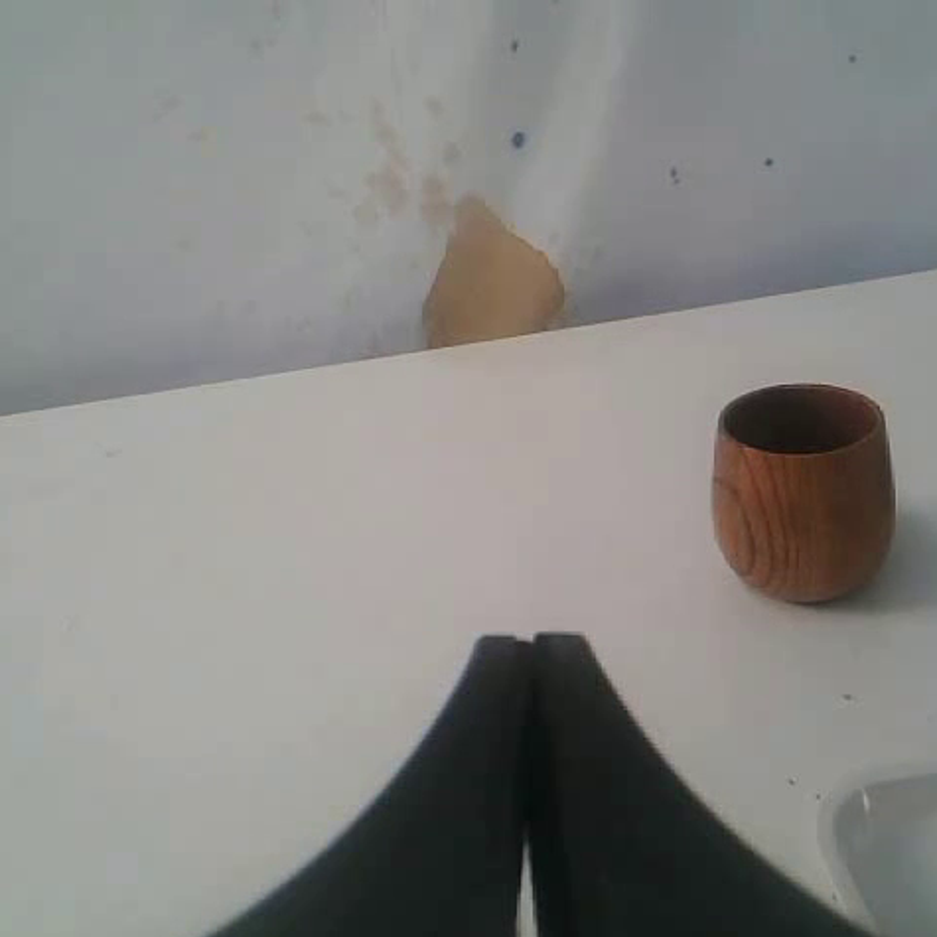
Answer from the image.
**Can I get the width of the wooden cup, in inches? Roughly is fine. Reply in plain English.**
That'd be about 3 inches.

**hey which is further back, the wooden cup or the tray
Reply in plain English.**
The wooden cup sits farther back.

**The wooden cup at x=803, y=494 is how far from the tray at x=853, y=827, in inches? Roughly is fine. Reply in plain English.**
I'd say 5 inches.

